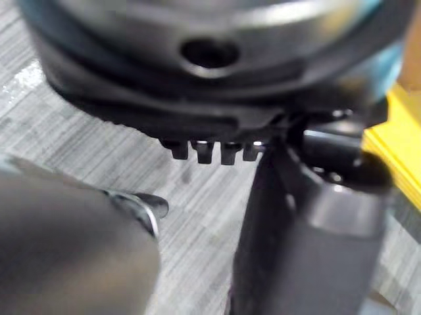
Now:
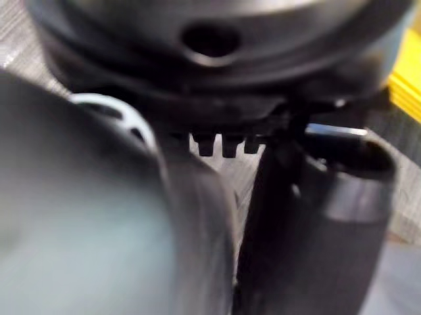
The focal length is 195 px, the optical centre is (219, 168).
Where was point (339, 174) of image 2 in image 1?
moved
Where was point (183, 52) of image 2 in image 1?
moved
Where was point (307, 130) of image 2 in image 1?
moved
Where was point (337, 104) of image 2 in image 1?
moved
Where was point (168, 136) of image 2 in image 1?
on the gripper
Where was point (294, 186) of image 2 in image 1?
on the gripper
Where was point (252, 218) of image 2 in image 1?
on the gripper
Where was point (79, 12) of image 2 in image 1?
on the gripper
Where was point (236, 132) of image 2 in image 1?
on the gripper
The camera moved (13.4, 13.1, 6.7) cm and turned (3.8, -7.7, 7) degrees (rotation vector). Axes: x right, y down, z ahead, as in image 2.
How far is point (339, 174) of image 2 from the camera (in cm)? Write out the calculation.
Same point in image 1: it moved, so can't triangulate
Estimated depth ≈ 4.2 cm
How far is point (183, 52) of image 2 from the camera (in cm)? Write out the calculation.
Same point in image 1: it moved, so can't triangulate
Estimated depth ≈ 4.4 cm
